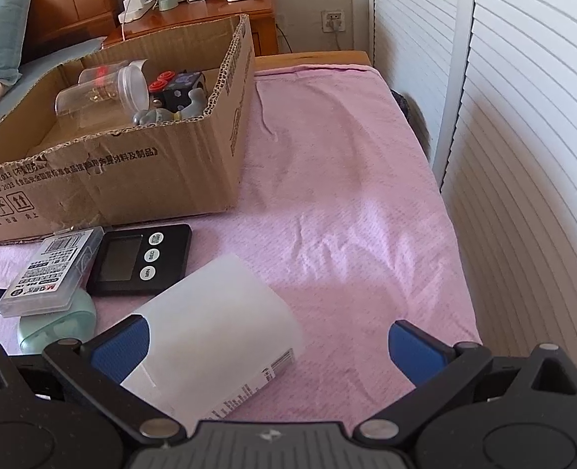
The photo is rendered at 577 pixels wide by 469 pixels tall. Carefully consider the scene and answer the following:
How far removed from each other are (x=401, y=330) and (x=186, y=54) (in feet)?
1.27

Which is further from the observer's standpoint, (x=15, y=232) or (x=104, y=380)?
(x=15, y=232)

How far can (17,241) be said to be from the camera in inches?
10.05

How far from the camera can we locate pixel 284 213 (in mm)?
247

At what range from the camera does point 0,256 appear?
253 mm

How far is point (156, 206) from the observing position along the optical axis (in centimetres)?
23.5

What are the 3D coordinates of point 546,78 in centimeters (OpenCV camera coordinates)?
(27.8, -16.5, 30.1)

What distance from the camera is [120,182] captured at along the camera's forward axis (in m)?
0.22

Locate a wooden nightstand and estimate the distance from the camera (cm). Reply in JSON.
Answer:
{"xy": [208, 7], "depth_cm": 87.2}

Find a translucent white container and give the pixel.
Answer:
(218, 326)

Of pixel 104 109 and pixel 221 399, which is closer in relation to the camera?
pixel 221 399

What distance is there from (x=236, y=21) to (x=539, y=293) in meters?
0.47

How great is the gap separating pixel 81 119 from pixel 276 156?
213 millimetres

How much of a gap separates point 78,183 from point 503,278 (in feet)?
1.71

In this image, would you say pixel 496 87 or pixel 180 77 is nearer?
pixel 180 77

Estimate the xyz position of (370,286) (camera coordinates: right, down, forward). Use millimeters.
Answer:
(46, 29, 202)

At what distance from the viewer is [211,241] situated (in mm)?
238

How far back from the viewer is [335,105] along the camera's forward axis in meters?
0.33

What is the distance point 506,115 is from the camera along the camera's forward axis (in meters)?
0.41
